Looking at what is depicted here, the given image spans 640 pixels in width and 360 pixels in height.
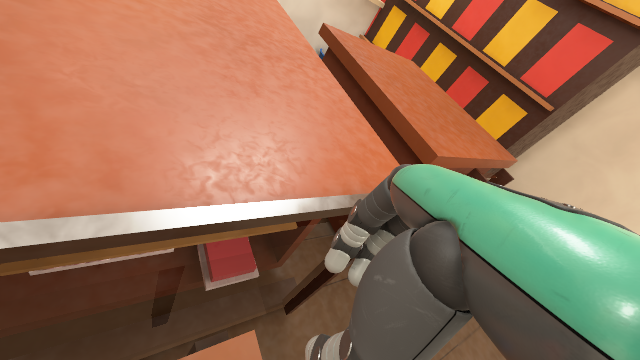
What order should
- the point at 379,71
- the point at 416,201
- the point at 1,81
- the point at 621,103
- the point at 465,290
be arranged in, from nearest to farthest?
the point at 465,290 → the point at 416,201 → the point at 1,81 → the point at 379,71 → the point at 621,103

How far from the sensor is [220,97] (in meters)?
0.635

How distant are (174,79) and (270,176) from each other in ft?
1.068

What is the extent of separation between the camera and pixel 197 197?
43.0cm

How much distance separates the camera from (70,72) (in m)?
0.475

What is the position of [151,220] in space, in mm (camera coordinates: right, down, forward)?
(-214, 51, 333)

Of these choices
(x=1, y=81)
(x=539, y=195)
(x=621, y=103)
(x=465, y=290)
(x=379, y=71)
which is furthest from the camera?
(x=539, y=195)

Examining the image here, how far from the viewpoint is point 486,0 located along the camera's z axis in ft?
7.615

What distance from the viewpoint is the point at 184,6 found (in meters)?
0.866

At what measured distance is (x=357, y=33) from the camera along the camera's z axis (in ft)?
11.199

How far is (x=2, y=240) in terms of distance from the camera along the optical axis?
25.5 cm

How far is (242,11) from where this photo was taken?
108.8 cm

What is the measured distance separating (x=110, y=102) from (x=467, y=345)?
218.6 cm

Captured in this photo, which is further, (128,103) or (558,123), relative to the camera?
(558,123)

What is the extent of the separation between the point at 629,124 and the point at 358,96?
2.249 m

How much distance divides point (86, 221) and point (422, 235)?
36.7cm

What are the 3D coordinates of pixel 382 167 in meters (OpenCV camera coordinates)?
(0.186, -0.037, 0.781)

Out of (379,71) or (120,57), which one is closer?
(120,57)

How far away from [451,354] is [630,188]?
1957 mm

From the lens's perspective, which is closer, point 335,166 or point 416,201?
point 416,201

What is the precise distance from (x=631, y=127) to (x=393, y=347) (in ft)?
10.228

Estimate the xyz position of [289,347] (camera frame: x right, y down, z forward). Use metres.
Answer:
(-0.141, 0.772, 1.208)

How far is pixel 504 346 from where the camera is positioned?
0.066 m
